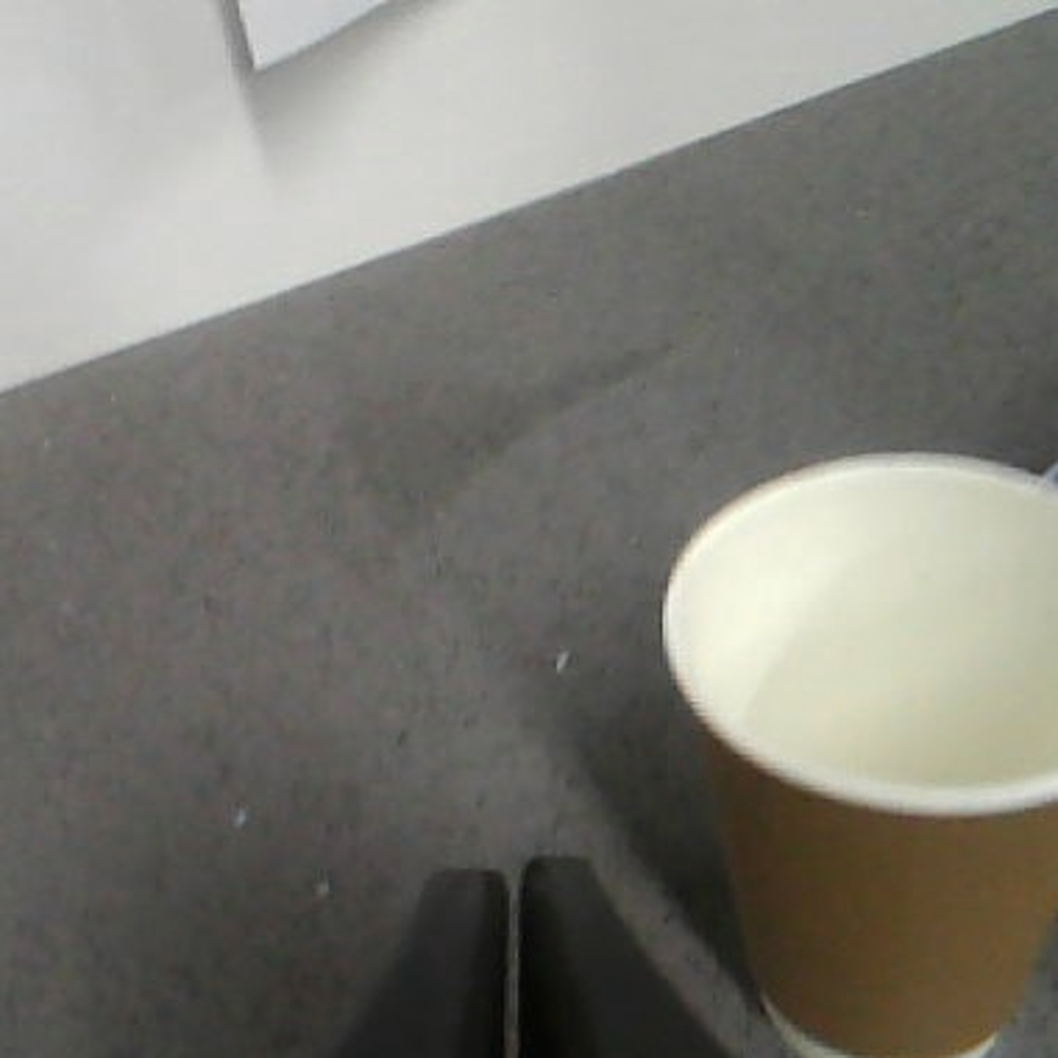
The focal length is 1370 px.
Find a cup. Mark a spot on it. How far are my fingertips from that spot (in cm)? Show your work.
Where the fingertips would meet: pixel (518, 942), depth ≈ 12.0 cm
Cup: pixel (911, 755), depth ≈ 29.4 cm
Ahead = object depth − fingertip depth = 29.4 − 12.0 = 17.4 cm
Right of the fingertips ≈ 8.4 cm
Down from the fingertips ≈ 0.3 cm
Straight-line distance = √(ahead² + right² + down²) = √(17.4² + 8.4² + 0.3²) = 19.3 cm
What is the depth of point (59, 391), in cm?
55.1
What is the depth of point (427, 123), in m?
0.582
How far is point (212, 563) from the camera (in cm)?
46.5
